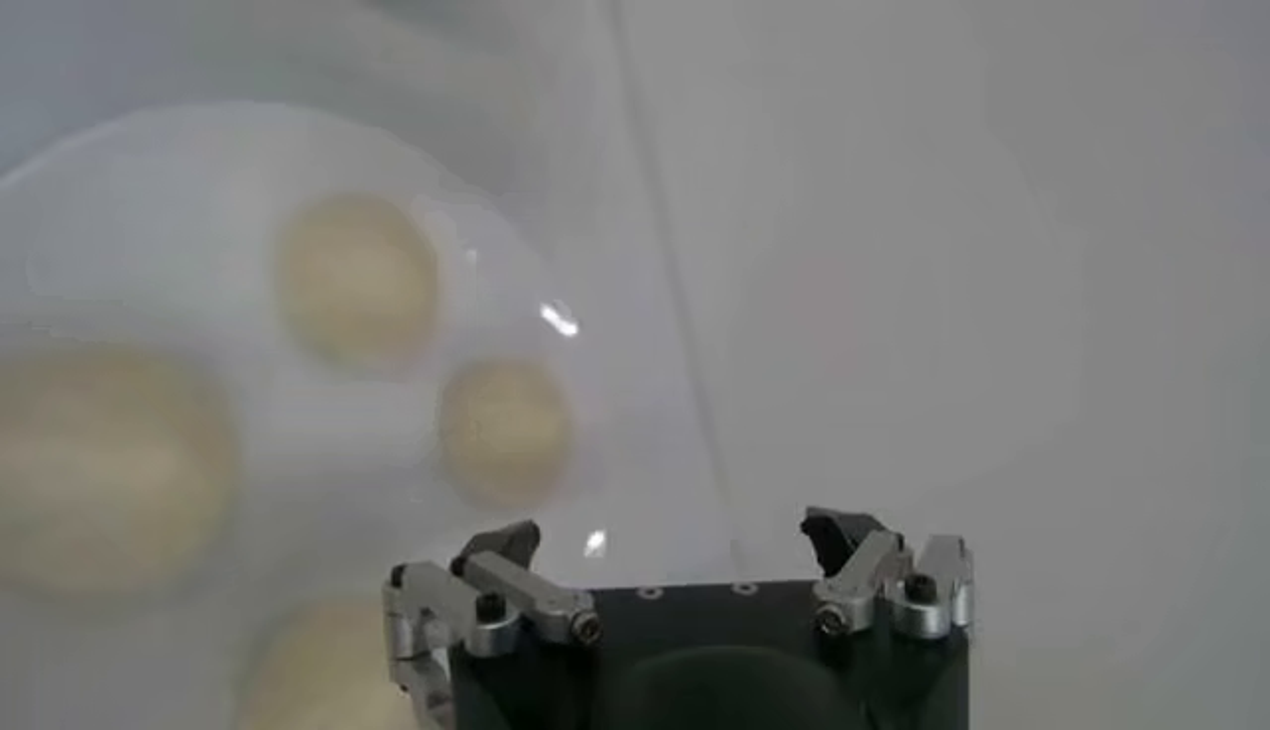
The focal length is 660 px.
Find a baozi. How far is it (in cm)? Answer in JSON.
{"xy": [501, 425], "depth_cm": 40.0}
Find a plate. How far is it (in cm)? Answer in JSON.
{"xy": [201, 181], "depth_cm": 28.2}
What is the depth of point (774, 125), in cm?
53.5
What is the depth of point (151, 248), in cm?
26.2
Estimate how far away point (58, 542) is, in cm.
21.9
